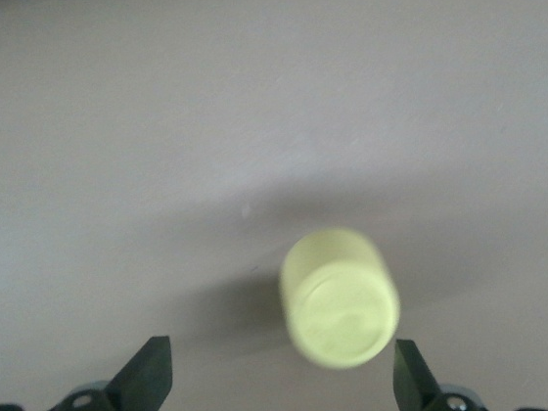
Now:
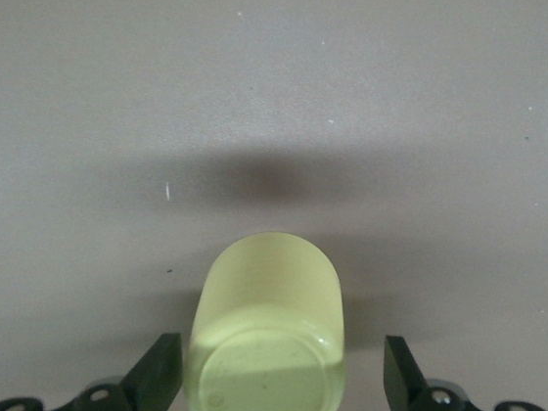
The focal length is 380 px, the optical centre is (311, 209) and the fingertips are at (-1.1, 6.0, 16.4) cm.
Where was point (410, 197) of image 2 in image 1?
[424, 191]
